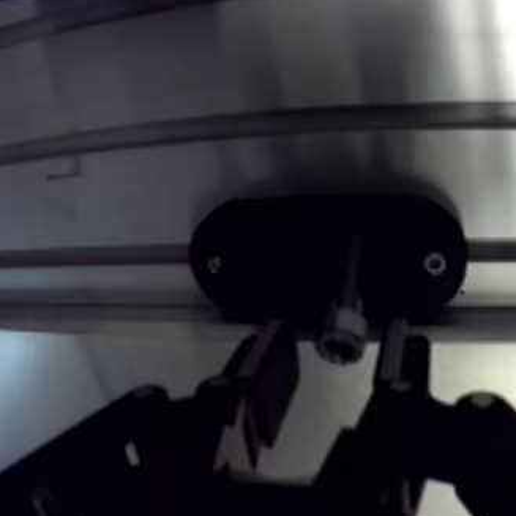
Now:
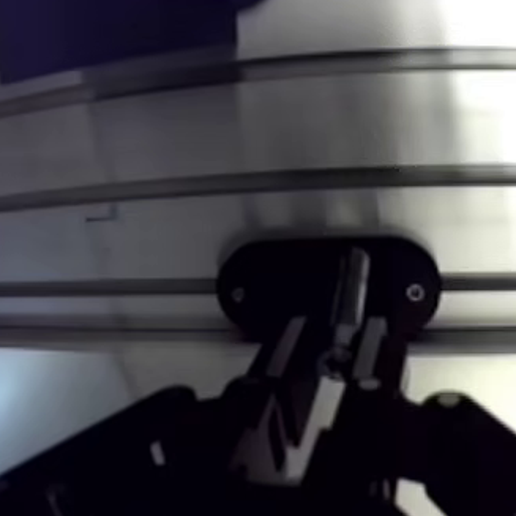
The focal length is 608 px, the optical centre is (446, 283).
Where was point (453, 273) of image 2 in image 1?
[483, 239]
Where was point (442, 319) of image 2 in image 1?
[468, 295]
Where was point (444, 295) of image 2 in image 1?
[470, 267]
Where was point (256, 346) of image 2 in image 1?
[243, 326]
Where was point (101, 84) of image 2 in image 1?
[61, 13]
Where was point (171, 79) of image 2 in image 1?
[137, 4]
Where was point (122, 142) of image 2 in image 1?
[82, 83]
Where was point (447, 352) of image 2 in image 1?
[477, 337]
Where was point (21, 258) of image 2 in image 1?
out of view
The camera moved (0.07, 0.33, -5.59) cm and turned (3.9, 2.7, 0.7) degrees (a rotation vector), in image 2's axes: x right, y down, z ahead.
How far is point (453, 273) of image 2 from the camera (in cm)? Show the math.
Same point in image 1: (483, 239)
Lens distortion: small
Without the rotation = (483, 239) rotated by (-3.9, -2.7, -0.7) degrees = (454, 280)
Disparity in y = 280 - 273 = 7 px, too small to triangulate
Depth by eye ≈ 27.8 cm
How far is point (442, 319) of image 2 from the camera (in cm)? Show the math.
Same point in image 1: (468, 295)
Lens distortion: small
Without the rotation = (468, 295) rotated by (-3.9, -2.7, -0.7) degrees = (440, 336)
Disparity in y = 336 - 319 = 17 px
Pixels from centre = 336 - 283 = 53 px
Depth = (focal length × move down - pixels from centre × move ahead) / disparity = (608 × 0.33 - 53 × (-5.59)) / 17 = (200.64 - (-296.27)) / 17 = 496.91 / 17 = 29.2 cm
